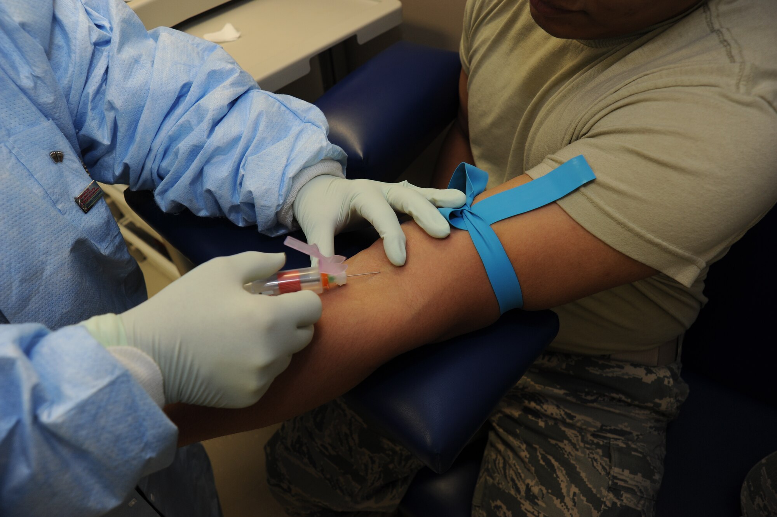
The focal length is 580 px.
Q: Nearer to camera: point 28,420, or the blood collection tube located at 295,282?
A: point 28,420
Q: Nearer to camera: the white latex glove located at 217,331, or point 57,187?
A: white latex glove located at 217,331
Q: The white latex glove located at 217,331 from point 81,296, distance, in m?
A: 0.167
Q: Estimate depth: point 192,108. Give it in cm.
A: 53.0
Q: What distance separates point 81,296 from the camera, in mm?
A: 484
